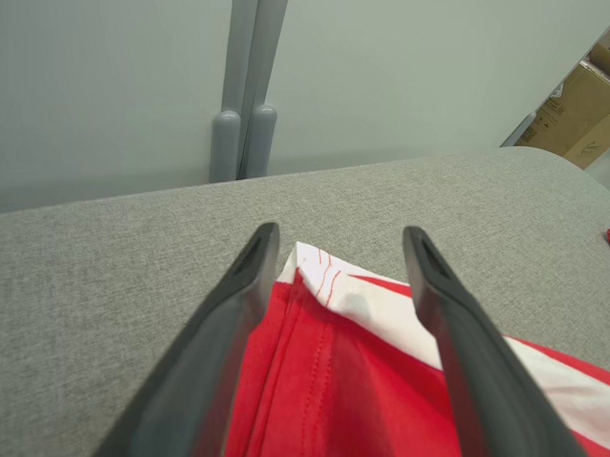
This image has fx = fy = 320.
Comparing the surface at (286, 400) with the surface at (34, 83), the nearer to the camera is the surface at (286, 400).
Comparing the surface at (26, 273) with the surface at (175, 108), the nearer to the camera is the surface at (26, 273).
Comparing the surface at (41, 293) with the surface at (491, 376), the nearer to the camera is the surface at (491, 376).
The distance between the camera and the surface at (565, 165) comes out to 14.1 inches.
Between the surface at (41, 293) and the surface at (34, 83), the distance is 12.1 inches.
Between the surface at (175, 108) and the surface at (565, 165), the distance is 19.0 inches.
